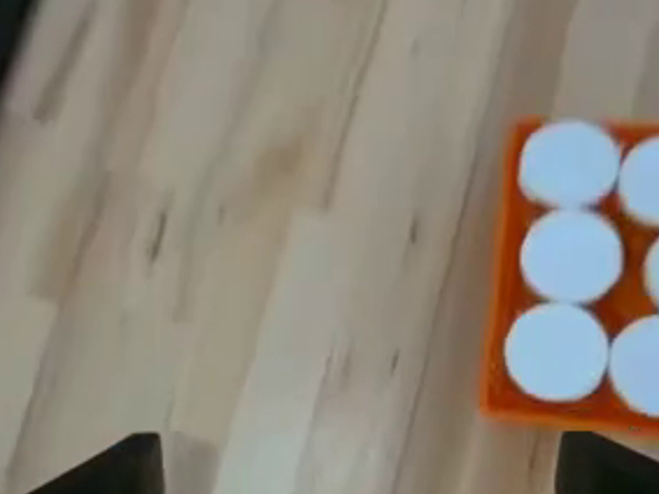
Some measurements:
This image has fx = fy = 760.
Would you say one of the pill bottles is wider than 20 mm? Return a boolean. True
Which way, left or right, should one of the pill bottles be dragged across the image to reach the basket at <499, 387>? left
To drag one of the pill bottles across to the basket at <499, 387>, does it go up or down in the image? down
